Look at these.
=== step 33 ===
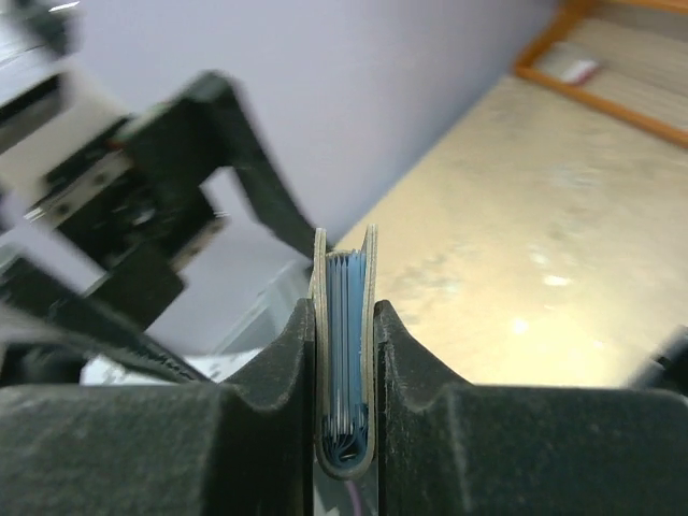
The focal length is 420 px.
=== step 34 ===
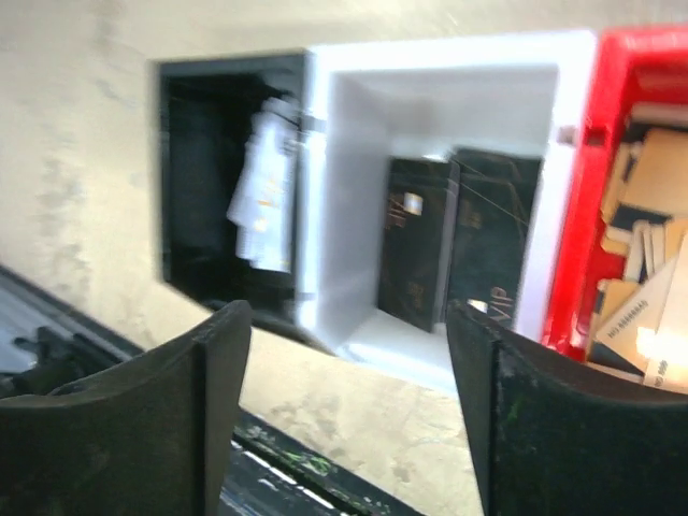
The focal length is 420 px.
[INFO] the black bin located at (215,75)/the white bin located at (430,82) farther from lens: black bin
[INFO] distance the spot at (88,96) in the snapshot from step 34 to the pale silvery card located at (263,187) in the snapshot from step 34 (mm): 265
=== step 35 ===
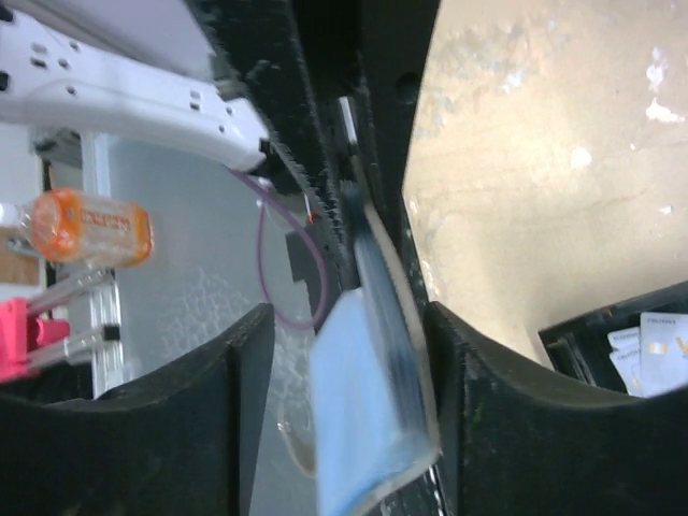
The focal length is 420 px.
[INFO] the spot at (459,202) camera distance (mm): 449
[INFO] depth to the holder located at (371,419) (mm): 166
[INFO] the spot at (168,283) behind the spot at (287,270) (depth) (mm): 120
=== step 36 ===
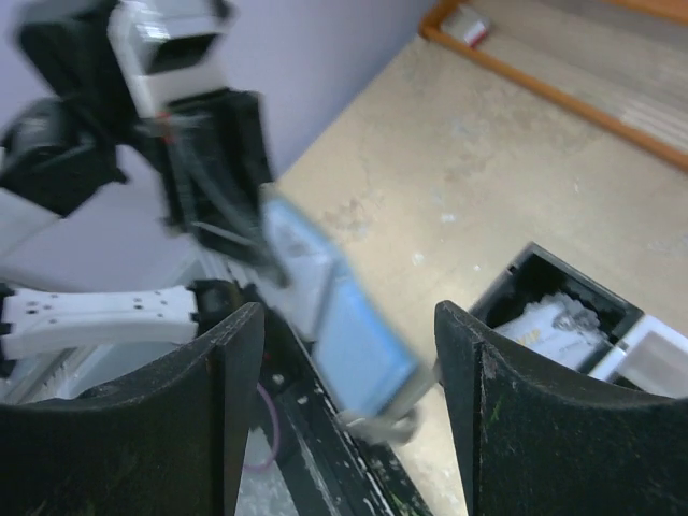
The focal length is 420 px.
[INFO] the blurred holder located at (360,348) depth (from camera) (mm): 238
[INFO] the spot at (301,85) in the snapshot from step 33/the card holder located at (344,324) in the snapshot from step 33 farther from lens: spot at (301,85) in the snapshot from step 33
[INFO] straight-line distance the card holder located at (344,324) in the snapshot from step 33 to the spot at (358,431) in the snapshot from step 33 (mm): 30
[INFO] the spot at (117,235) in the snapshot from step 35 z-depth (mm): 635
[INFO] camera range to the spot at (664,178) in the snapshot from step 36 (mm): 458
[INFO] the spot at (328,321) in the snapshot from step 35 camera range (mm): 237
